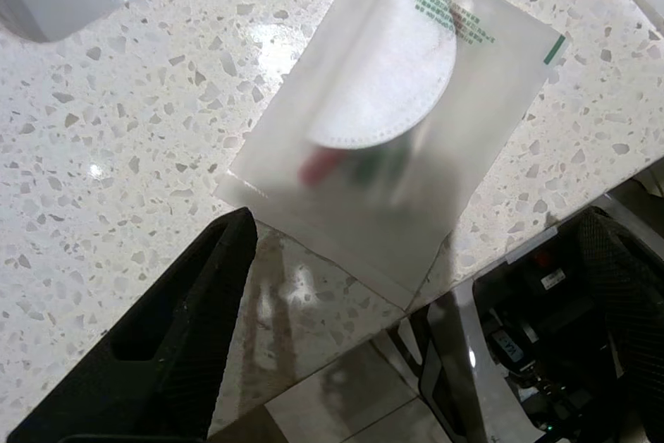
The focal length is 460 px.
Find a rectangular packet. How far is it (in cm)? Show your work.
Pixel: (400, 104)
Endpoints: (299, 59), (484, 174)
Size in pixels = sqrt((484 - 299)**2 + (174 - 59)**2) = 218 px
Physical size ~ 6.7 cm
Depth = focal length * physical size / size in pixels = 460 * 6.7 / 218 = 14.1 cm
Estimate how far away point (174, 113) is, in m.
0.14
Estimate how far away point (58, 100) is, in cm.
14.0
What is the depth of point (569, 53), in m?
0.15
